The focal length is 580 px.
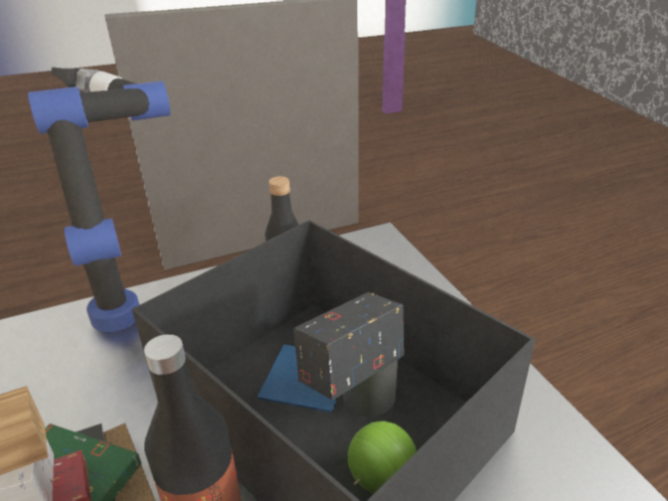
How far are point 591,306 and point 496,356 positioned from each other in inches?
63.08

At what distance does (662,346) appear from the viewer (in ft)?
6.385

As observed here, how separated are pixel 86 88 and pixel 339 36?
1312 mm

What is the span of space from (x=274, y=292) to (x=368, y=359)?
0.881 feet

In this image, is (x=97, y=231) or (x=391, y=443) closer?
(x=391, y=443)

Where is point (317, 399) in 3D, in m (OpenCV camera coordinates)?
(-0.023, 0.211, 0.825)

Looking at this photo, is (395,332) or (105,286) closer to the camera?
(395,332)

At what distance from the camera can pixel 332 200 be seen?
2.555 m

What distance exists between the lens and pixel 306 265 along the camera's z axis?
952 mm

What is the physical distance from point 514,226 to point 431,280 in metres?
1.707

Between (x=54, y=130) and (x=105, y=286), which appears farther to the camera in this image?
(x=105, y=286)

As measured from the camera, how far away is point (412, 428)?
78.0 cm

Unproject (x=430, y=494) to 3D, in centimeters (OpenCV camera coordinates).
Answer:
(10.5, 26.4, 62.0)

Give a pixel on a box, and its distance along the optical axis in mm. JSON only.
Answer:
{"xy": [349, 344], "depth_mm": 668}

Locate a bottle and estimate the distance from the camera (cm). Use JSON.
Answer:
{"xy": [186, 433], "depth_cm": 52.5}

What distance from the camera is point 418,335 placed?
0.831 metres

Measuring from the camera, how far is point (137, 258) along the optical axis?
2481 mm

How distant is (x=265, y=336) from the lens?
0.944m

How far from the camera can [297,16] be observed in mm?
2087
